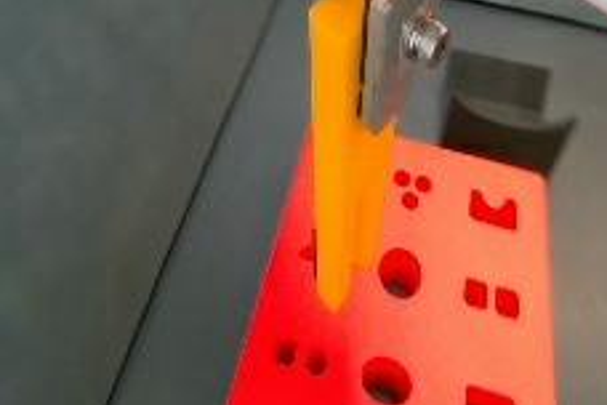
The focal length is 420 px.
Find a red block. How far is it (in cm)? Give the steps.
Position in the image: (435, 379)
Edges: (254, 322), (549, 322)
Size in pixels = 549 - 254 = 295 px
Actual size ≈ 23.3 cm
Depth = focal length · actual size / size in pixels = 420 · 23.3 / 295 = 33.2 cm
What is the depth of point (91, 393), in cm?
33.3
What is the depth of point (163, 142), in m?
0.421
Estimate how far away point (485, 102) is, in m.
0.502
